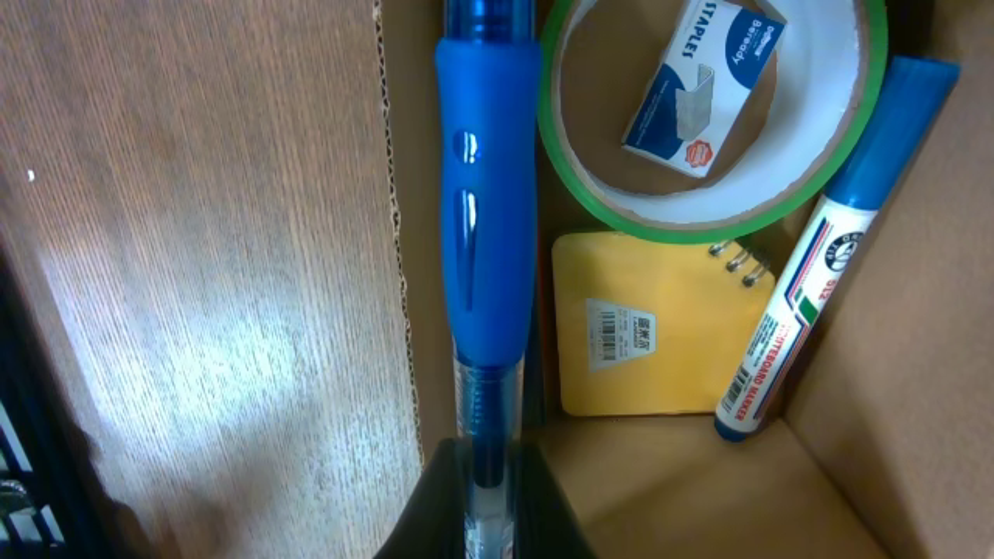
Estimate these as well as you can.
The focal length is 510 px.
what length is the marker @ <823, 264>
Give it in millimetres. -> Looks like 137 millimetres.
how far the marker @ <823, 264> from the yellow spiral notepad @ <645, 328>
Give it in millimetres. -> It comes to 64 millimetres.
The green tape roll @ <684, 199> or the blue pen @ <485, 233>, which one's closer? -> I'd say the blue pen.
